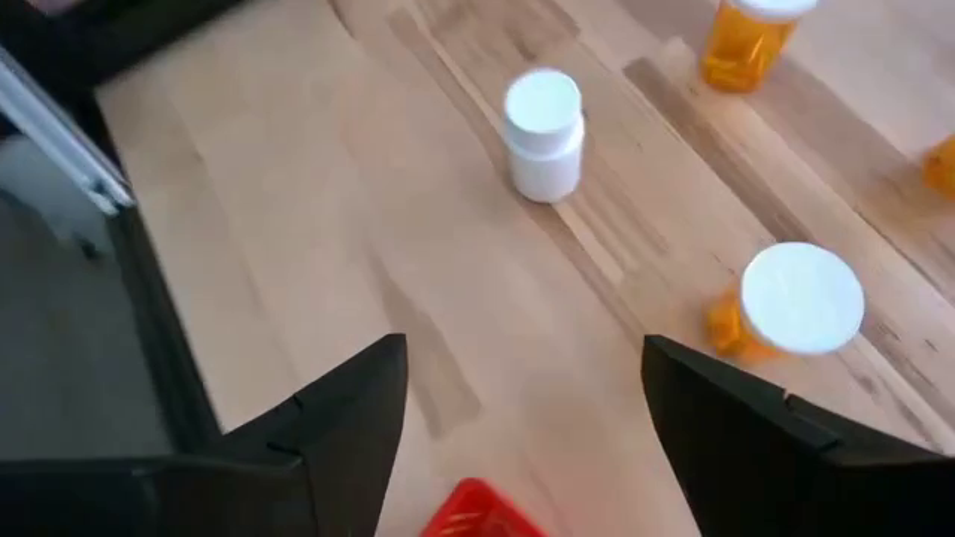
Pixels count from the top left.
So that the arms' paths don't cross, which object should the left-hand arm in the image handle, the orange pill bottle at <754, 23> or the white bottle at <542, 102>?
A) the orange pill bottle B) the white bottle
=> B) the white bottle
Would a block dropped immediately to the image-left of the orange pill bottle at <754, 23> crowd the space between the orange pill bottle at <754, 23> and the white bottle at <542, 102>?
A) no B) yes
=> B) yes
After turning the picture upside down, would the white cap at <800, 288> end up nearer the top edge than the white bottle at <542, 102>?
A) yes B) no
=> A) yes
